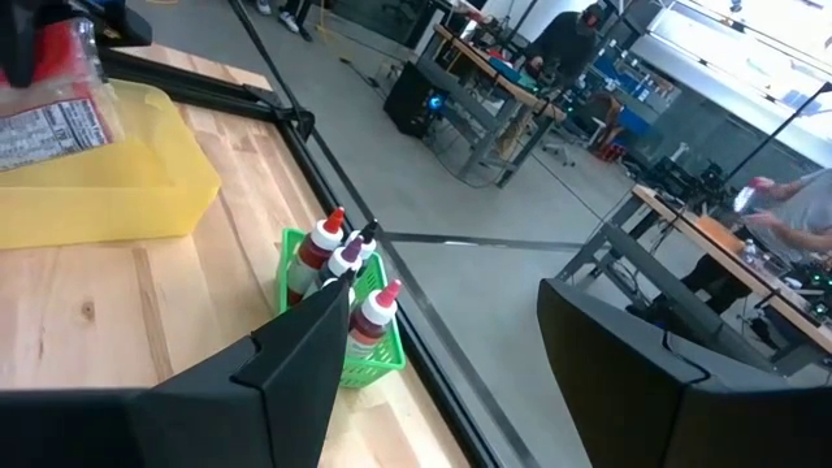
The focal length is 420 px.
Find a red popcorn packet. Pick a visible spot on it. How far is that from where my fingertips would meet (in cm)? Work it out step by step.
Where the fingertips would meet: at (454, 302), depth ≈ 10.9 cm
Red popcorn packet: at (59, 117), depth ≈ 31.5 cm
Ahead = object depth - fingertip depth = 31.5 - 10.9 = 20.6 cm
Right of the fingertips ≈ -27.8 cm
Down from the fingertips ≈ -10.3 cm
Straight-line distance = sqrt(ahead^2 + right^2 + down^2) = sqrt(20.6^2 + (-27.8)^2 + (-10.3)^2) = 36.1 cm
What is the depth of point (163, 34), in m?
2.713
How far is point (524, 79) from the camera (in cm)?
339.7
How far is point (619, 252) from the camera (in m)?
2.873
